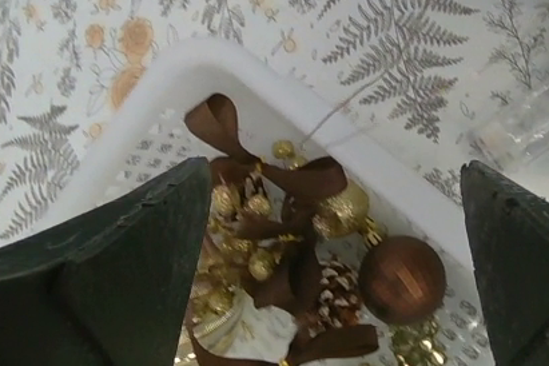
distance the white basket at pixel (x=146, y=140) to the brown ball at pixel (x=401, y=274) - 14.9 centimetres.
the brown ball at pixel (x=401, y=274) physical width - 4.5 centimetres.
the pine cone z distance from camera - 28.4 centimetres.
